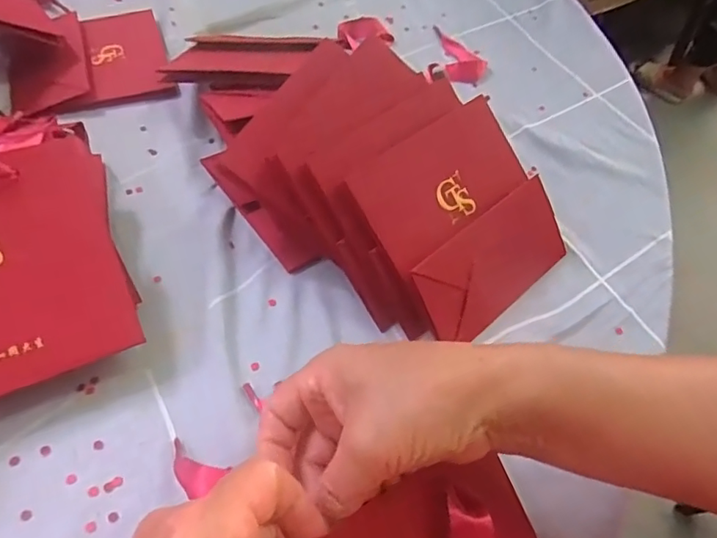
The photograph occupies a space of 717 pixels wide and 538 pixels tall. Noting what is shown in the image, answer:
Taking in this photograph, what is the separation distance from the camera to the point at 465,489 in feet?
0.865

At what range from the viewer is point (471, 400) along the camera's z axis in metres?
0.225

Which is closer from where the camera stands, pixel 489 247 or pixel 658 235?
pixel 489 247

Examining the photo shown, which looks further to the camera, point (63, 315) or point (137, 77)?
point (137, 77)

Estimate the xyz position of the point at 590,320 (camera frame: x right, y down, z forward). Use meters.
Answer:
(0.172, 0.038, 0.402)

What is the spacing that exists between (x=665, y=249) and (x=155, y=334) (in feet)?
1.298

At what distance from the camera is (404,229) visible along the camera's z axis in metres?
0.352

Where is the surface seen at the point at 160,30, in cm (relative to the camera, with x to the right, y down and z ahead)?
(-20.6, -24.8, 56.5)

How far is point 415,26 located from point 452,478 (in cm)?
51.7

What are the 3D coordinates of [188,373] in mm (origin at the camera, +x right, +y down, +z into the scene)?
(-106, 66, 340)

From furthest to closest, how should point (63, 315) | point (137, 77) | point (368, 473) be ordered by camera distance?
point (137, 77) > point (63, 315) > point (368, 473)

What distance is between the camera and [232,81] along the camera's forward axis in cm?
47.8

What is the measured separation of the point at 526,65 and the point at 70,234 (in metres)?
0.490

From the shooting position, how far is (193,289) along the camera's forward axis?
1.228 ft

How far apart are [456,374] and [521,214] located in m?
0.209

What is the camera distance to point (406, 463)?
219 millimetres

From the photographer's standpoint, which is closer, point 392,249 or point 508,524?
point 508,524

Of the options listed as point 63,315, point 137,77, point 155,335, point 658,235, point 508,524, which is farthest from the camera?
point 137,77

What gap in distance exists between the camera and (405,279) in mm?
345

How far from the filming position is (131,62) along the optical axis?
20.68 inches

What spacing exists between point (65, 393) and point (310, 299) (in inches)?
6.37

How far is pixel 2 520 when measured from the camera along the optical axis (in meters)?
0.284

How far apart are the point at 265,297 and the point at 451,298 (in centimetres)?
12.8
